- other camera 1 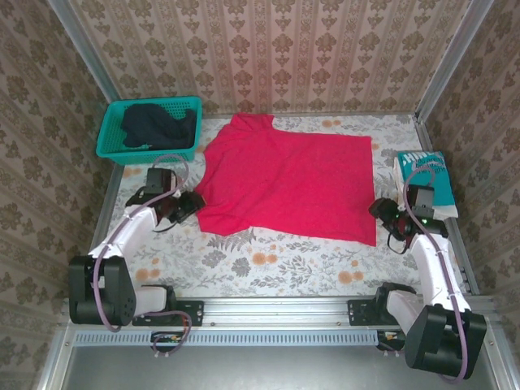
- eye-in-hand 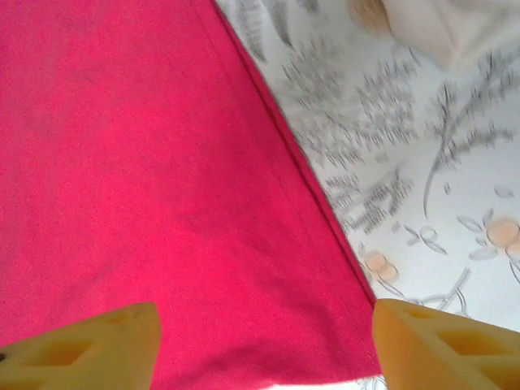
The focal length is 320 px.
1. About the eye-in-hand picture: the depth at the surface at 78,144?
The depth is 273mm.
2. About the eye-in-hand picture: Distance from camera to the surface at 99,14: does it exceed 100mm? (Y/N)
Y
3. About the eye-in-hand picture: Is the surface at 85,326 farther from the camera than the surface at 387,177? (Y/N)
N
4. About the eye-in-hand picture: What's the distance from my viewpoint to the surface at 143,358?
I'd say 82mm.
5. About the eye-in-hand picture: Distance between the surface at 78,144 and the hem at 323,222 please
roughly 225mm
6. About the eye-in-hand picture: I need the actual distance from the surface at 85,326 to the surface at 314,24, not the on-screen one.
Close to 179mm.
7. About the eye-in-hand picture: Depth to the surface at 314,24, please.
The surface at 314,24 sits about 177mm away.
